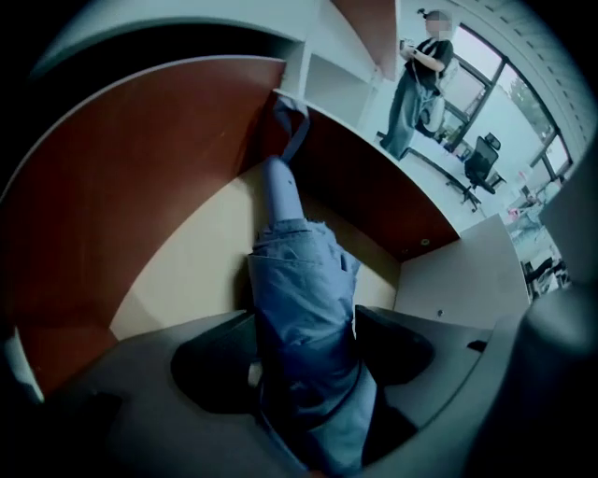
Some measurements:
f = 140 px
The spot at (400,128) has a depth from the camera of 1.029 m.
